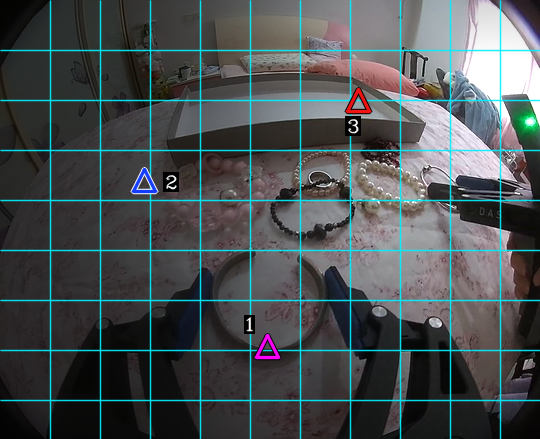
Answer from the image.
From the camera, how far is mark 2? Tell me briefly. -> It's roughly 0.184m from the lens.
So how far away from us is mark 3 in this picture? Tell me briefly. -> About 0.318m.
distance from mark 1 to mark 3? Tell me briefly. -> Roughly 0.404m in a straight line.
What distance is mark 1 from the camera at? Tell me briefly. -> 0.100m or so.
